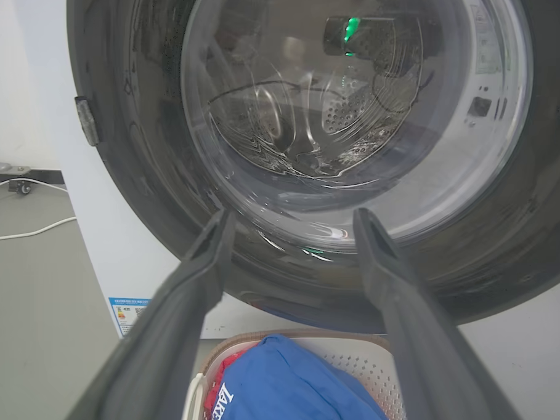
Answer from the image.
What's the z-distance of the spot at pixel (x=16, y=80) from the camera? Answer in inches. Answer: It's 34.1 inches away.
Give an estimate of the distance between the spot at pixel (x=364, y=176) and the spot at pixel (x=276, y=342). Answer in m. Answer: About 0.268 metres.
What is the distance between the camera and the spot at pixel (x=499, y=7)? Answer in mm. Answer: The depth is 292 millimetres.
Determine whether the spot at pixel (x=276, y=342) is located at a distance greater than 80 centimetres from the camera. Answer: No.
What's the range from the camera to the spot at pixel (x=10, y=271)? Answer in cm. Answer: Depth: 74.3 centimetres.
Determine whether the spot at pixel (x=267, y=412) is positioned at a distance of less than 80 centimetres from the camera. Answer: Yes.
